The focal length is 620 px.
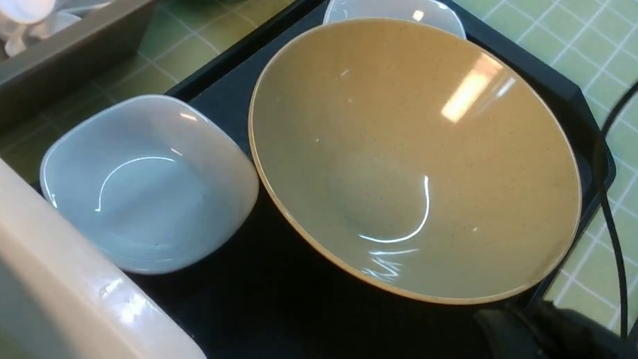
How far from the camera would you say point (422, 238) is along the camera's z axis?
18.15 inches

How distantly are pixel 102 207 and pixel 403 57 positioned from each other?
24.3 cm

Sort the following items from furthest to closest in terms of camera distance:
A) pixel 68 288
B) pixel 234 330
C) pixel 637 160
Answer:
pixel 637 160 → pixel 234 330 → pixel 68 288

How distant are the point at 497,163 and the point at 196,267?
22.9cm

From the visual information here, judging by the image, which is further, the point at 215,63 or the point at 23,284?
the point at 215,63

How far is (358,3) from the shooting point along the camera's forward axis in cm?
56.8

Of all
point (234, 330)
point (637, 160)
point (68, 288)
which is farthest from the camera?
point (637, 160)

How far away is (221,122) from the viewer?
1.602 feet

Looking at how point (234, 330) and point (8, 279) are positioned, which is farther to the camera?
point (234, 330)

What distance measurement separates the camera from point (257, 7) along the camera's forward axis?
0.573 meters

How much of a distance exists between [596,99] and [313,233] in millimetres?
353

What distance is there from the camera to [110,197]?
16.57 inches

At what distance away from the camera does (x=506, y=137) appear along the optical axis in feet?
1.519

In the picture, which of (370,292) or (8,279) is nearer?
(8,279)

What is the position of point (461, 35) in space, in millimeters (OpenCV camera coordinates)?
(127, -128, 568)

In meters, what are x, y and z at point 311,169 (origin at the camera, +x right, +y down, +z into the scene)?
(-0.006, -0.007, 0.453)

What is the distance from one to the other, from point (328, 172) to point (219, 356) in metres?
0.158

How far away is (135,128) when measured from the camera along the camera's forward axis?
43.7 cm

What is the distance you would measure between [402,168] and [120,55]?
0.237m

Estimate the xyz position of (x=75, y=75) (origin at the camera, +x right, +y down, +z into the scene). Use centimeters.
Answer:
(-17.6, -7.6, 44.9)

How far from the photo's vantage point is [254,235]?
1.441 feet

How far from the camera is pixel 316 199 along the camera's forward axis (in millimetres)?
446

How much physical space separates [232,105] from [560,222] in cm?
25.7
